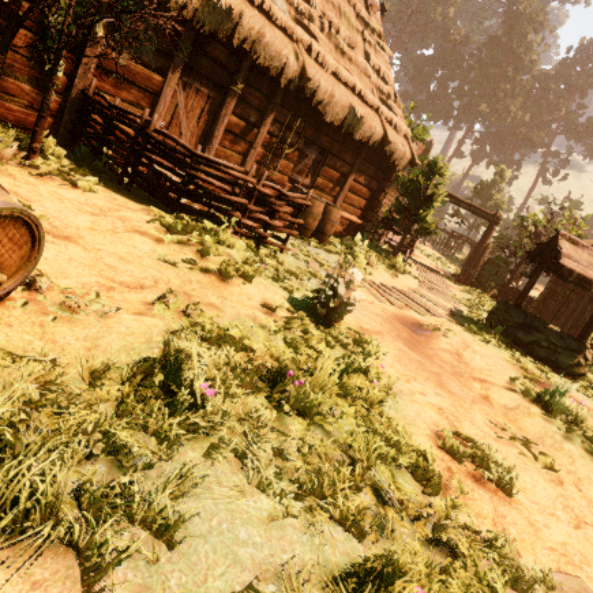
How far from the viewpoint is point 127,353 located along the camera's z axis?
293 cm

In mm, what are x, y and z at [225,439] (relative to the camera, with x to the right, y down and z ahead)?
(-393, 811, 2520)

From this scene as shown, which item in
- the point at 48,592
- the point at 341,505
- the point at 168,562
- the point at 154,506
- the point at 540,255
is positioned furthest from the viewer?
the point at 540,255

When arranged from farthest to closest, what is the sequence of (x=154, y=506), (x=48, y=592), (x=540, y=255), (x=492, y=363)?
(x=540, y=255) > (x=492, y=363) > (x=154, y=506) > (x=48, y=592)

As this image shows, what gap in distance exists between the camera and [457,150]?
193 ft

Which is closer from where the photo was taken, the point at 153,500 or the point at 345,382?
the point at 153,500

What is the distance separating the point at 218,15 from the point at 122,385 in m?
7.88

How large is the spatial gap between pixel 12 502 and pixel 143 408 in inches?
33.3

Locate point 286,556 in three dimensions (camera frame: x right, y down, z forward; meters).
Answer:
(-0.04, 1.15, 1.95)

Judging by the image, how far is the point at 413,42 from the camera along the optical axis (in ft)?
200

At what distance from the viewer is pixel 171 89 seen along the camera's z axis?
27.9 ft

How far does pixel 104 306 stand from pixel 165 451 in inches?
62.7

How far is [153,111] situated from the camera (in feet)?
28.0

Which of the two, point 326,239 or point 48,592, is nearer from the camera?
point 48,592

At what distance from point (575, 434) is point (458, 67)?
62542mm

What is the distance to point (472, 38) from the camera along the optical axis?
6010cm

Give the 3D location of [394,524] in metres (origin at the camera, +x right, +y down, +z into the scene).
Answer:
(0.60, 1.38, 2.62)

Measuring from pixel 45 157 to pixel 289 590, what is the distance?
6630mm

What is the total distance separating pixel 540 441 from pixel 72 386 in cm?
521

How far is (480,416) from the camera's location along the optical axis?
17.0 ft

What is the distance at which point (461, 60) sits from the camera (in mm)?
56084

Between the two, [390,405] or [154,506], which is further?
[390,405]

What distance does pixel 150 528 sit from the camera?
1.75 metres
